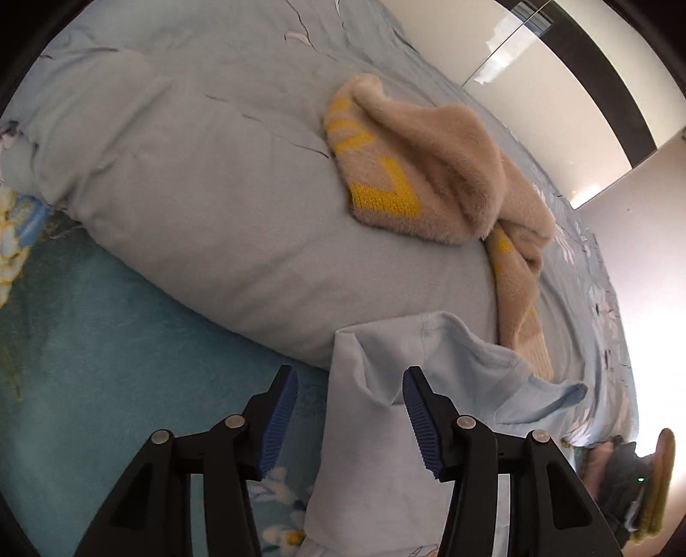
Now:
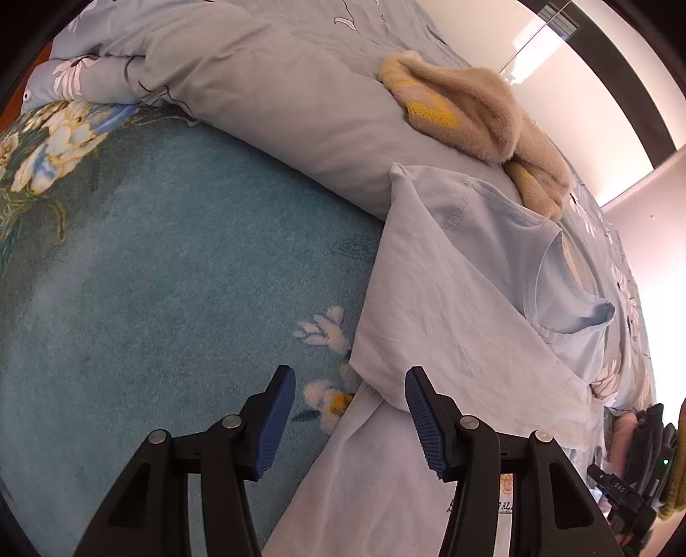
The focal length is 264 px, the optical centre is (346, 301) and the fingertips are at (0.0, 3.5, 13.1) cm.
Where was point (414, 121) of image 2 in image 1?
[360, 215]
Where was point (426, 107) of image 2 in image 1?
[378, 192]
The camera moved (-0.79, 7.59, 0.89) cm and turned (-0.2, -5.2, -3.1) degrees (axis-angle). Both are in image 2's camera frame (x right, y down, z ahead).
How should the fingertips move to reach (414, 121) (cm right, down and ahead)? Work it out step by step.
In image 1: (360, 215)
Lens distortion: too large to triangulate
Estimated depth ≈ 16.7 cm
Right of the camera ≈ 5.3 cm
Down from the camera ≈ -14.2 cm
From the fingertips = (right, down, depth) - fingertips = (5.3, -14.2, 16.7) - (0.0, 3.5, 13.1) = (5.3, -17.7, 3.6) cm
Would closing now pinch that exact spot? no
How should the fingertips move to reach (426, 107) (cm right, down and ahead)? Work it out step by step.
In image 1: (378, 192)
Lens distortion: too large to triangulate
Estimated depth ≈ 16.9 cm
Right of the camera ≈ 6.7 cm
Down from the camera ≈ -16.3 cm
From the fingertips = (right, down, depth) - fingertips = (6.7, -16.3, 16.9) - (0.0, 3.5, 13.1) = (6.7, -19.8, 3.8) cm
Would closing now pinch that exact spot? no
